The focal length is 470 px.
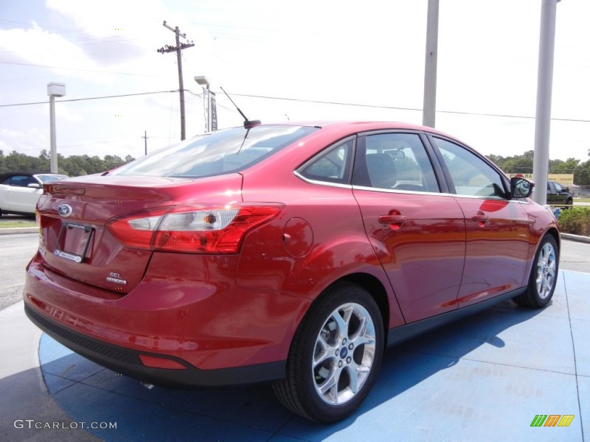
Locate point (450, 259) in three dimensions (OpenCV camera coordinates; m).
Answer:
(1.07, 0.27, 3.21)

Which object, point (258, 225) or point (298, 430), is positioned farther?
point (298, 430)

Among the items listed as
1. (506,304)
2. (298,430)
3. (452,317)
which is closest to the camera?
(298,430)

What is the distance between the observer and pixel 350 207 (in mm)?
2535

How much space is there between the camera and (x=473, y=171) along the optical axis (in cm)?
393

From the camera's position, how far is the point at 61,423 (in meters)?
2.59

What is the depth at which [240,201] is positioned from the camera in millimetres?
2111

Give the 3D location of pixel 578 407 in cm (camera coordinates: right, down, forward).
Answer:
(166, 110, 276)

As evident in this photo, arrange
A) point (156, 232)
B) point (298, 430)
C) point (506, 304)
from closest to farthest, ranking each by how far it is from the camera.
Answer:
point (156, 232) < point (298, 430) < point (506, 304)

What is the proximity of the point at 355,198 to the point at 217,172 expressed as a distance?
0.77m

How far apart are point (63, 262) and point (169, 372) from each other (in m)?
0.95

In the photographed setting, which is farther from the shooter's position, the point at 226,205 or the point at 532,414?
the point at 532,414

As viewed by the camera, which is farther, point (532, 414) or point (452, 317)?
point (452, 317)

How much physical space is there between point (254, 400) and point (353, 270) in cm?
107

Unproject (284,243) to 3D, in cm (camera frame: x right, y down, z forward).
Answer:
(-5, 10, 215)

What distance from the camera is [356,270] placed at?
97.2 inches

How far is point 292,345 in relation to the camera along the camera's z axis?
89.2 inches

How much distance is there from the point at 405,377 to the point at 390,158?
1.47 meters

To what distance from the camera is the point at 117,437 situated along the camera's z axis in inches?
95.7

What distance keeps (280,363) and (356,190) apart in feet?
3.48

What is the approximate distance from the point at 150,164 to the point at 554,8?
9733 mm

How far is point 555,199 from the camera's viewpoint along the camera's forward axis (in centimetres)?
2689

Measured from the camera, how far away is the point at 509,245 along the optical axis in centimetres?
390
